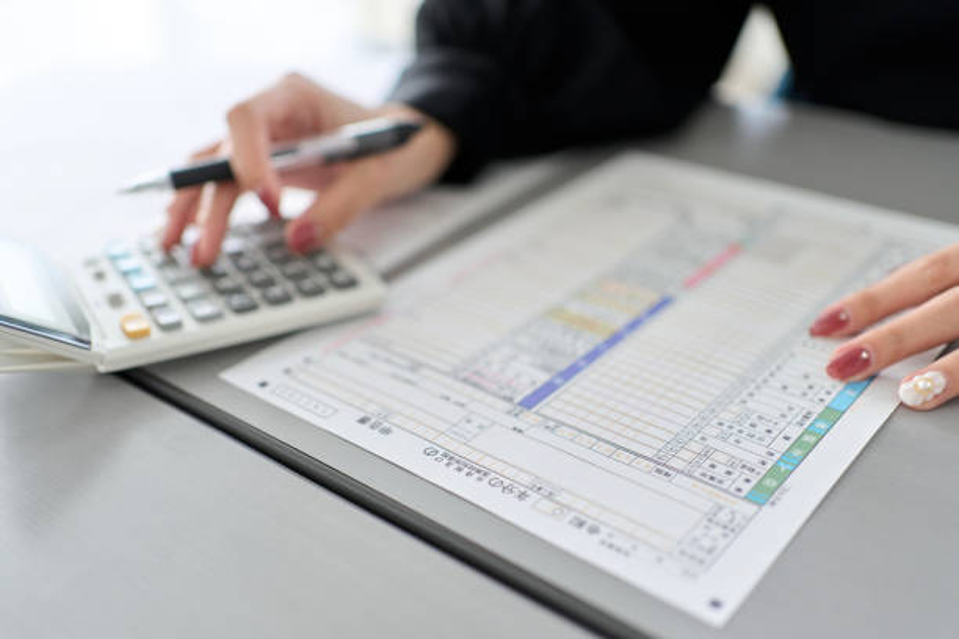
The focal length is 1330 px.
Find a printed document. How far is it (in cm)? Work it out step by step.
Pixel: (624, 373)
Endpoints: (229, 379), (931, 354)
Span in pixels = √((931 − 229)² + (379 − 354)²) = 702 px
Real span ≈ 24.5 cm
Depth = focal length × real span / span in pixels = 1330 × 24.5 / 702 = 46.4 cm
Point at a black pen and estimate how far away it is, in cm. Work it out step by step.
Pixel: (292, 155)
Endpoints: (123, 190), (420, 127)
Span in pixels = √((420 − 123)² + (190 − 127)²) = 304 px
Real span ≈ 12.5 cm
Depth = focal length × real span / span in pixels = 1330 × 12.5 / 304 = 54.7 cm
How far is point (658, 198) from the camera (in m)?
0.570
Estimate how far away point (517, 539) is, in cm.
40.3
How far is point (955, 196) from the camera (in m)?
0.560
